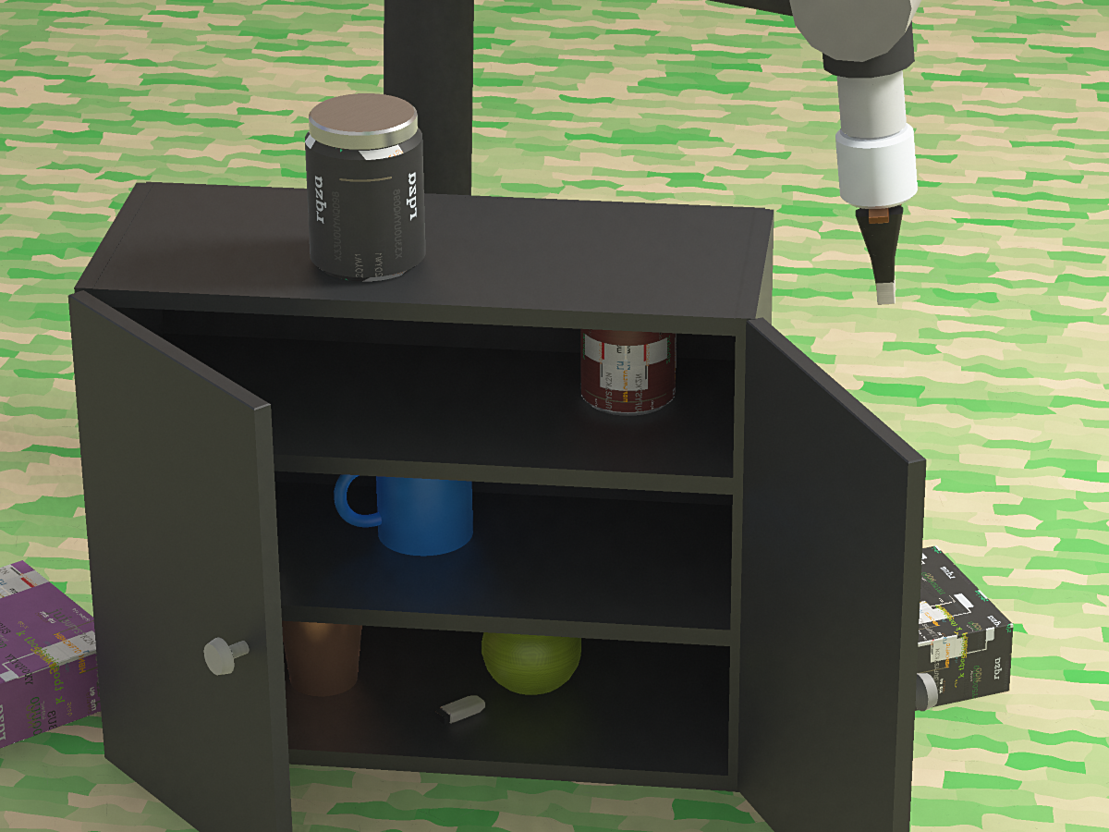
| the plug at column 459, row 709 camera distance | 9.1 ft |
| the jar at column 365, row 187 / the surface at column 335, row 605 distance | 1.1 ft |
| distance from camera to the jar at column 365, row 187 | 8.4 ft |
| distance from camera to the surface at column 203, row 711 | 8.5 ft |
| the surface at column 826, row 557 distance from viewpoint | 8.1 ft |
